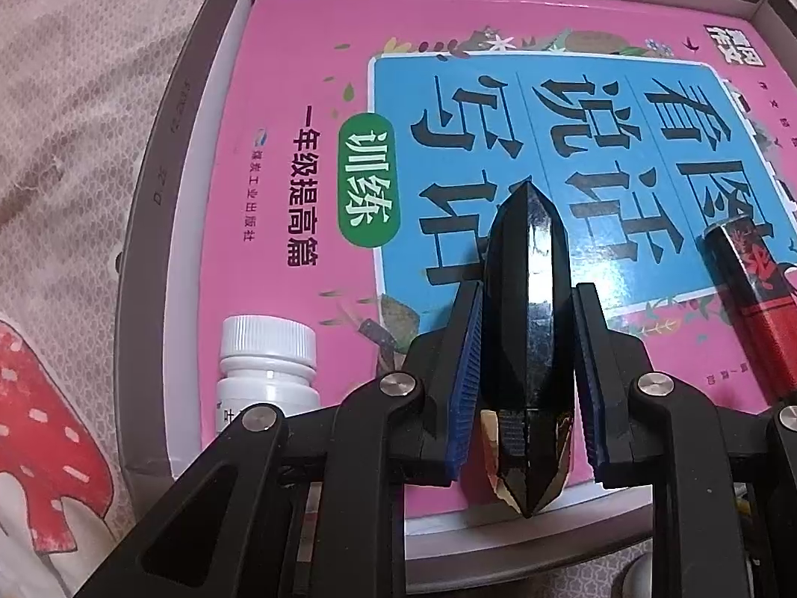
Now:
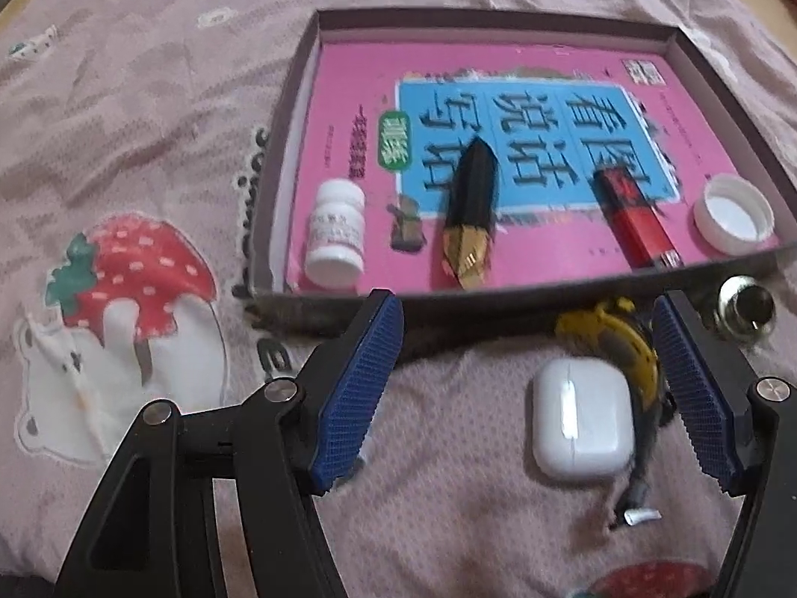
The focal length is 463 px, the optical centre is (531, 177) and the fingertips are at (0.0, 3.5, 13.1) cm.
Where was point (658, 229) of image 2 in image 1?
out of view
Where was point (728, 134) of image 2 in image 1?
out of view
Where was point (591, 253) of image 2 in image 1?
[712, 380]
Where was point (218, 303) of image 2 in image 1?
[115, 510]
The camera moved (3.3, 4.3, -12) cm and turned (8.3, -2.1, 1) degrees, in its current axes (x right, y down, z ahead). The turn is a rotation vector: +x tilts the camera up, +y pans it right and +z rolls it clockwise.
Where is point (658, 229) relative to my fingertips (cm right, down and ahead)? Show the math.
Same point in image 1: out of view, so can't triangulate
Depth ≈ 24.4 cm
Right of the camera ≈ 6.9 cm
Down from the camera ≈ 2.8 cm
Offset = (right, down, depth) − fingertips = (6.9, 2.8, 24.4) − (0.0, 3.5, 13.1) = (6.9, -0.7, 11.3) cm
Is that point where the fingertips would close? no
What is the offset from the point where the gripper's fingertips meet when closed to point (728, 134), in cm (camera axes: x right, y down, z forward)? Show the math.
Same point in image 1: out of view, so can't triangulate
Depth ≈ 32.0 cm
Right of the camera ≈ 14.6 cm
Down from the camera ≈ -3.2 cm
Offset = (right, down, depth) − fingertips = (14.6, -3.2, 32.0) − (0.0, 3.5, 13.1) = (14.6, -6.7, 18.9) cm
Is that point where the fingertips would close? no
